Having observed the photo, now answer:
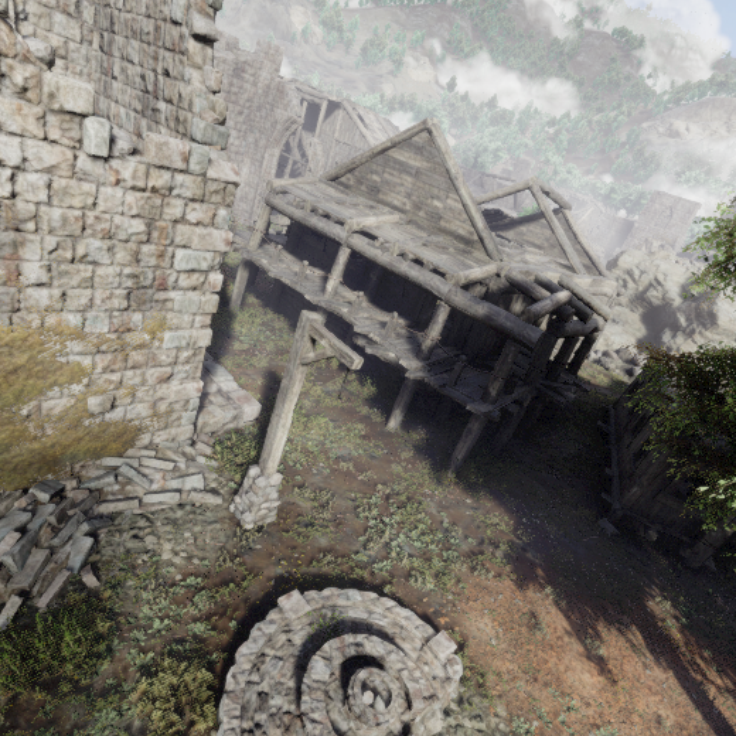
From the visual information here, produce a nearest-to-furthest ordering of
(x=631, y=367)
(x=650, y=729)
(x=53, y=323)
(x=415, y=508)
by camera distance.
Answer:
(x=53, y=323) → (x=650, y=729) → (x=415, y=508) → (x=631, y=367)

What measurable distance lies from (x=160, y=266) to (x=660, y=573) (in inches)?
553

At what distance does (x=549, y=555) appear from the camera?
1132 centimetres

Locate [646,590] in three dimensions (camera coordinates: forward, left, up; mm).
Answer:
(11131, -6980, -5605)

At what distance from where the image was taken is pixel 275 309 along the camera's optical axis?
20.6 meters

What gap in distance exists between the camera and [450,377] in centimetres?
1303

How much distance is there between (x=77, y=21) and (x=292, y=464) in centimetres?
1092

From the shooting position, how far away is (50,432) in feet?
26.9

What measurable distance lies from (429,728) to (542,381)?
11.1 m

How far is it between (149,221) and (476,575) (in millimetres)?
9654

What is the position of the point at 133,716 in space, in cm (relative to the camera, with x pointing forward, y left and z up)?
(599, 322, -480)

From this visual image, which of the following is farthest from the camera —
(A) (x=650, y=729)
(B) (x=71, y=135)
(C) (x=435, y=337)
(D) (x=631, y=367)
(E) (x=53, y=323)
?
(D) (x=631, y=367)

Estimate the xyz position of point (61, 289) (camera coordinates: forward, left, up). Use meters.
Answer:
(7.18, 4.82, 1.22)

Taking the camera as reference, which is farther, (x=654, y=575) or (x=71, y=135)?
(x=654, y=575)

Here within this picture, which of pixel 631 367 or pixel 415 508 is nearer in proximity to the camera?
pixel 415 508

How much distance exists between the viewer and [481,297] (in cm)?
1481

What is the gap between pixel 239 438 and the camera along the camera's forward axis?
1112 centimetres

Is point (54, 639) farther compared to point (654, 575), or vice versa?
point (654, 575)

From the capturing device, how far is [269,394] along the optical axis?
14450 mm

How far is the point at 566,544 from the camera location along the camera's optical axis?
11.9 metres

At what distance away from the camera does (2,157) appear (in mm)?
5934

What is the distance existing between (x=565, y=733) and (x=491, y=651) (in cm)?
161

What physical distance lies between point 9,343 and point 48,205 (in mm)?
2220
